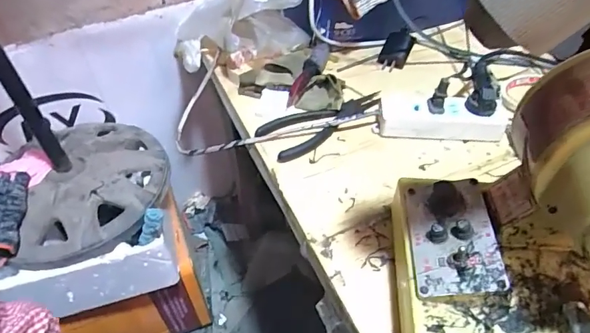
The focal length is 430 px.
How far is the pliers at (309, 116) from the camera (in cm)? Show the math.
Edges: (254, 134), (379, 93)
Real span parallel to the image plane ≈ 17.7 cm
Span in the image = √((379 − 254)² + (134 − 93)²) = 132 px
Distance from the camera = focal length × real span ÷ span in the image = 430 × 17.7 ÷ 132 = 57.7 cm
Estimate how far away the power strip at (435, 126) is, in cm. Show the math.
Edges: (378, 116), (508, 121)
Real span parallel to the image plane ≈ 16.9 cm
Span in the image = √((508 − 378)² + (121 − 116)²) = 130 px
Distance from the camera = focal length × real span ÷ span in the image = 430 × 16.9 ÷ 130 = 55.9 cm
